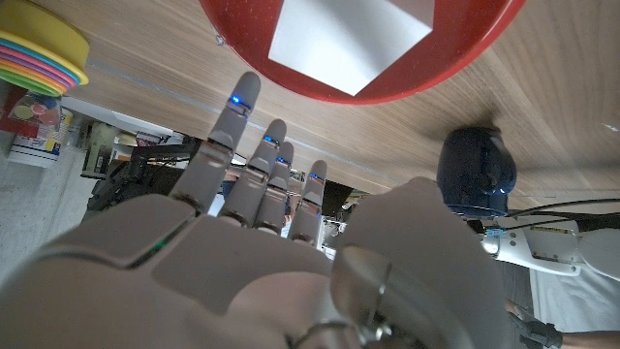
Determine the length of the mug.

4.7 inches

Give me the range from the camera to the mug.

10.5 inches

